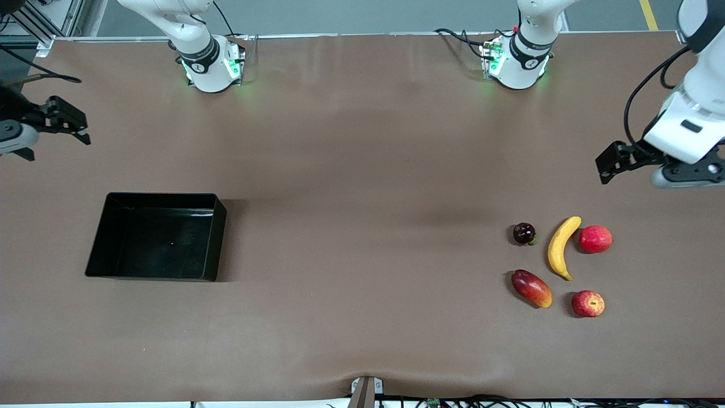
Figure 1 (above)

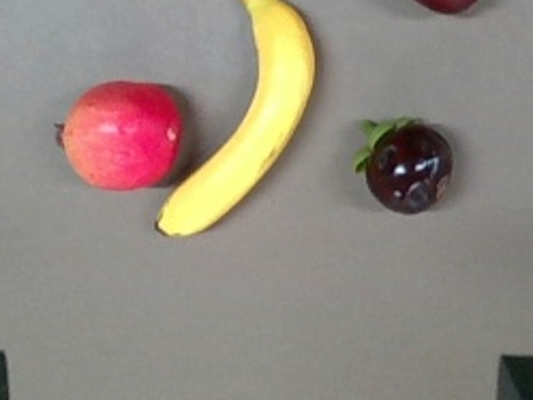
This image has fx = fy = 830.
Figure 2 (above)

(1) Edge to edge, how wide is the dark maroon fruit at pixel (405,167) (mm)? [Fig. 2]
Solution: 64
